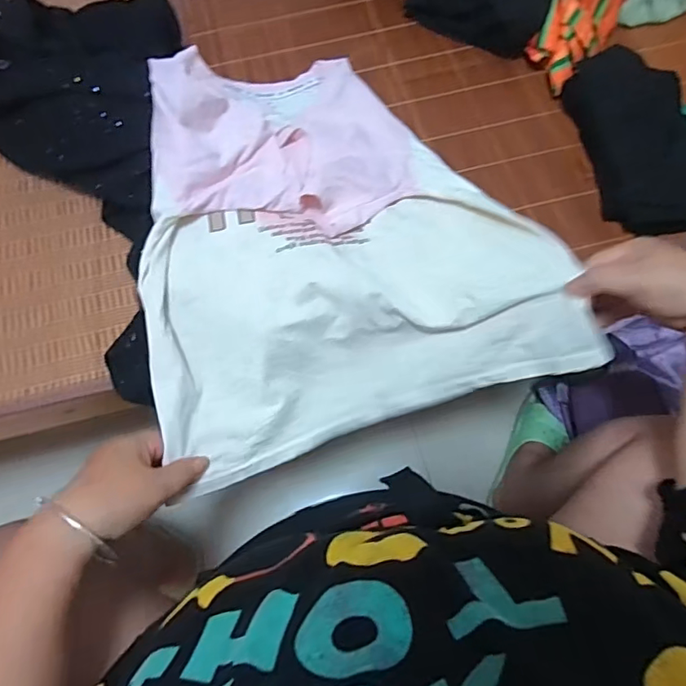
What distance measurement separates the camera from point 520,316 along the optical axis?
1.515 feet

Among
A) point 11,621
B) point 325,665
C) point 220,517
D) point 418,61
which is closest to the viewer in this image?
point 325,665

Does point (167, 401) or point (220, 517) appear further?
point (220, 517)

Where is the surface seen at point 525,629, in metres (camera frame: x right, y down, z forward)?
(0.076, 0.117, 0.231)

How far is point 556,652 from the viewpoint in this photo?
222 millimetres

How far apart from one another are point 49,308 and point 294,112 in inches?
13.42

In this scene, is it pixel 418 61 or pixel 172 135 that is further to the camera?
pixel 418 61

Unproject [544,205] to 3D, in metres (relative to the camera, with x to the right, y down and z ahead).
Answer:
(0.212, -0.147, 0.527)

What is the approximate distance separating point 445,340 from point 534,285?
0.319 feet

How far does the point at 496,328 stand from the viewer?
0.476m

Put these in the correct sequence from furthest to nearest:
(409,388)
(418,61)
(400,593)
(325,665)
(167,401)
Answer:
(418,61) > (409,388) > (167,401) > (400,593) > (325,665)

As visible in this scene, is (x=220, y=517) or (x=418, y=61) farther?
(x=220, y=517)

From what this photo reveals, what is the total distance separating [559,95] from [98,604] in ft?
2.238

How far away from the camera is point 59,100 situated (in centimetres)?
48.3

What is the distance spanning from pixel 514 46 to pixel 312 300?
42.6 centimetres

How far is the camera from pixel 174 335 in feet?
1.475

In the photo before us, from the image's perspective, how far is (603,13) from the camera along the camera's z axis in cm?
57.7

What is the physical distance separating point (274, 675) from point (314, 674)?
1.7 centimetres

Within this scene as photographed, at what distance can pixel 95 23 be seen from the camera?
57.0 centimetres

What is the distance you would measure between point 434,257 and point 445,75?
278 mm

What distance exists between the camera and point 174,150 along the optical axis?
18.58 inches

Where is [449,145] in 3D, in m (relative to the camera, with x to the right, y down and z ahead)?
(0.121, -0.228, 0.561)

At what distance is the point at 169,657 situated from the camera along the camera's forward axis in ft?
0.852
